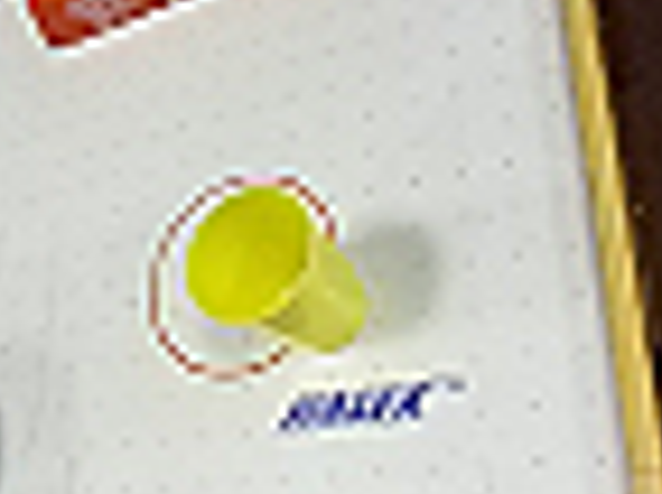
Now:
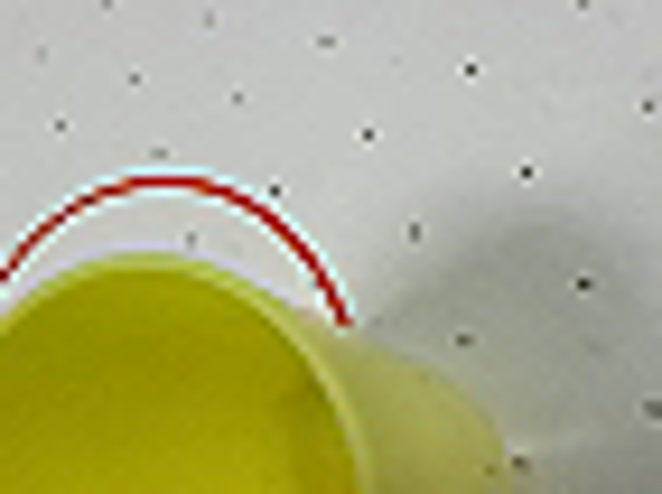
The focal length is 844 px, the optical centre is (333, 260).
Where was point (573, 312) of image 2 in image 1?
[412, 280]
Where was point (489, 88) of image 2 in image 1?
[418, 193]
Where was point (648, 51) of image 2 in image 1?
[472, 200]
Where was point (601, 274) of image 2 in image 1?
[425, 270]
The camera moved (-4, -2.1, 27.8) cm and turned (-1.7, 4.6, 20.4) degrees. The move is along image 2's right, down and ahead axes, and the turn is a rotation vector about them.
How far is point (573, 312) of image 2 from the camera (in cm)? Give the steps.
In image 1: (412, 280)
Lens distortion: small
With the camera's turn undone = (412, 280) rotated by (1.7, -4.6, -20.4) degrees = (343, 239)
Parallax in x = 343 - 573 = -230 px
Pixels from centre = 343 - 333 = 10 px
Depth = (focal length * move right - pixels from centre * move ahead) / parallax = (844 * (-4) - 10 * 27.8) / (-230) = (-3376 - 278) / (-230) = -3654 / (-230) = 15.9 cm
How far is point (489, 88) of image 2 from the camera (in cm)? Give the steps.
In image 1: (418, 193)
Lens distortion: small
With the camera's turn undone = (418, 193) rotated by (1.7, -4.6, -20.4) degrees = (318, 155)
Parallax in x = 318 - 489 = -171 px
Pixels from centre = 318 - 333 = -15 px
Depth = (focal length * move right - pixels from centre * move ahead) / parallax = (844 * (-4) - (-15) * 27.8) / (-171) = (-3376 - (-417)) / (-171) = -2959 / (-171) = 17.3 cm
